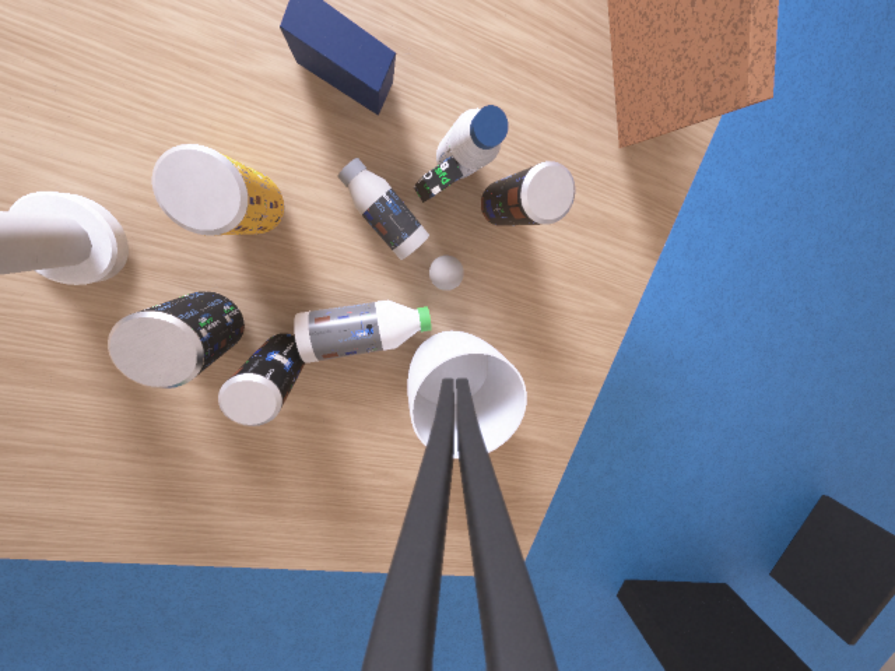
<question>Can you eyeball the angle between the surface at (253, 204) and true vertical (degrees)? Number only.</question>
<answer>0</answer>
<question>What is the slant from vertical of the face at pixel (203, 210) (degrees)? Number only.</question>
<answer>90</answer>
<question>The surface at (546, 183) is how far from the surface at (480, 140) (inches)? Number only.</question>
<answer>3</answer>
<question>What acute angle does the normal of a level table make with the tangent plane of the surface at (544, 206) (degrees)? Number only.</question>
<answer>90</answer>
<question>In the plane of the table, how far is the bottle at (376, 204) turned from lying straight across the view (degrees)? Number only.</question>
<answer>50</answer>
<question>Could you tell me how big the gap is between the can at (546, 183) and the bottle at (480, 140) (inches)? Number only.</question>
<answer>1</answer>
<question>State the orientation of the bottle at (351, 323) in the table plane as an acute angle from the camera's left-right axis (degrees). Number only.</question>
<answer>6</answer>
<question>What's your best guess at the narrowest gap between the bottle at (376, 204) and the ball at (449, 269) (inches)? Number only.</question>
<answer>1</answer>
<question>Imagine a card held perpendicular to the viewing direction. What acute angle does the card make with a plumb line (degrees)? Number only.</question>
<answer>69</answer>
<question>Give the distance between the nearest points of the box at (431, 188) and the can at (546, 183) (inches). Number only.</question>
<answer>2</answer>
